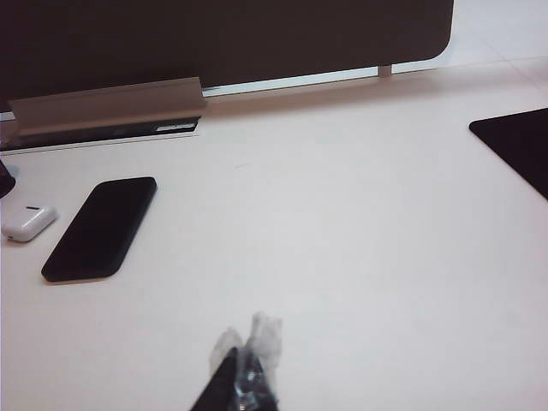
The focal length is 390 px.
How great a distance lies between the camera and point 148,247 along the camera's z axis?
0.423 meters

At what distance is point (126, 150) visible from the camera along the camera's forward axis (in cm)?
62.8

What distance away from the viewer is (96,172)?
580mm

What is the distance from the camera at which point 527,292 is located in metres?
0.307

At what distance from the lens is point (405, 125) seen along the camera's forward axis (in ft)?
1.814

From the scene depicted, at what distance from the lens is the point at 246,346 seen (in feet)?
1.007

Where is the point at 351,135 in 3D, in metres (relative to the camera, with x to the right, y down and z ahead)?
(0.103, -0.098, 0.554)

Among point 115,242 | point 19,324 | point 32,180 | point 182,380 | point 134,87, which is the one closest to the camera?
point 182,380

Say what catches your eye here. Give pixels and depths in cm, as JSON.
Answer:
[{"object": "case", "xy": [28, 222], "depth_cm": 46.5}, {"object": "phone", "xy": [101, 227], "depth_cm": 44.7}]

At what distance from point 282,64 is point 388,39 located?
0.594 feet

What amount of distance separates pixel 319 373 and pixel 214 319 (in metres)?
0.102

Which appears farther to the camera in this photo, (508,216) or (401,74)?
(401,74)

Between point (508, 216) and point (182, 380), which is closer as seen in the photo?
point (182, 380)

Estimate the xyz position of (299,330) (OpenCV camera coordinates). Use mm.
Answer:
(16, 101, 311)

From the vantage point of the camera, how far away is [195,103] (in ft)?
2.314

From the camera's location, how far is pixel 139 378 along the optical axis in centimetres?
29.9

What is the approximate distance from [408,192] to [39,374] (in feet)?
1.268

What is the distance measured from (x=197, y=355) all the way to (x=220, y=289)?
6.6 cm
